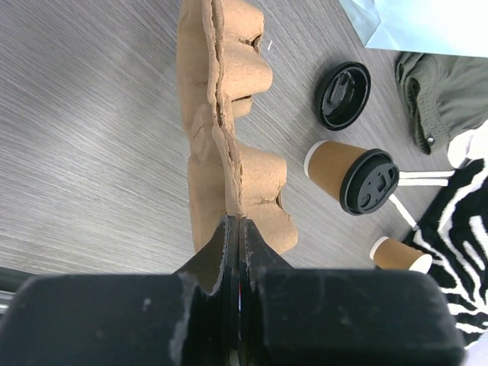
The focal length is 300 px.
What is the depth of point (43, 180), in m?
0.265
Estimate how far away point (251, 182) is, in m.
0.176
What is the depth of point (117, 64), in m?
0.258
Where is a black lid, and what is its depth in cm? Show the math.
Location: (343, 91)
Edge pixels: (327, 127), (356, 63)
Size in the image = √((356 - 327)² + (127 - 63)²) = 70 px
Actual size ≈ 8.6 cm
Depth = focal length × actual size / size in the image = 300 × 8.6 / 70 = 36.9 cm
